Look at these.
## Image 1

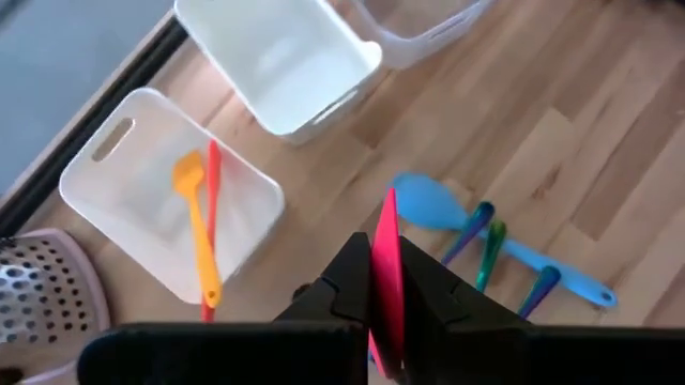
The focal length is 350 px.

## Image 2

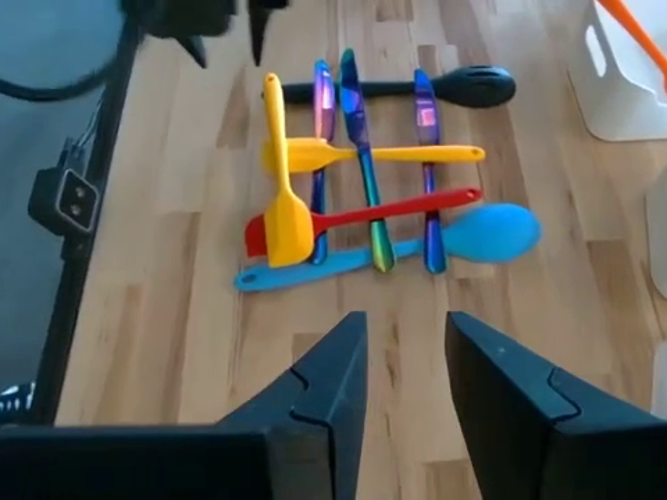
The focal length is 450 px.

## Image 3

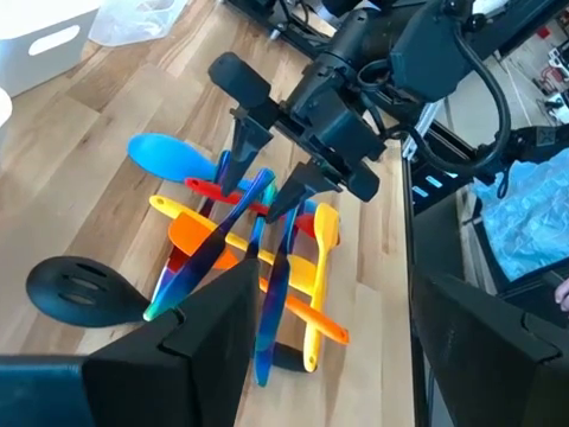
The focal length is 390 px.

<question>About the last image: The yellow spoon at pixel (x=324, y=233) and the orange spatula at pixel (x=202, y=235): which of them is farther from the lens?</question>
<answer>the yellow spoon</answer>
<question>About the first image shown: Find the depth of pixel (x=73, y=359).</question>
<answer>36.9 cm</answer>
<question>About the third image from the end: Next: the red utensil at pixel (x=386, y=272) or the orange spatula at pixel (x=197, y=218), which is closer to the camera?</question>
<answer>the red utensil</answer>
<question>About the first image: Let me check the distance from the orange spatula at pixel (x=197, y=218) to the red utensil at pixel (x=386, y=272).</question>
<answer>31.1 cm</answer>
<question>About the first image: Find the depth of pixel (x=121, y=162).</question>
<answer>38.3 cm</answer>
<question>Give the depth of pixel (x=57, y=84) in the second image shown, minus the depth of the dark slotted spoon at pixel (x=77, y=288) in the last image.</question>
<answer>138.8 cm</answer>
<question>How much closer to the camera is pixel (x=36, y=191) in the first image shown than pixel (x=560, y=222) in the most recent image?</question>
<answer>164.1 cm</answer>
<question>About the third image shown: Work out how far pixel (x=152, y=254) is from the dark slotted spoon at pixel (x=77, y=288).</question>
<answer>7.5 cm</answer>
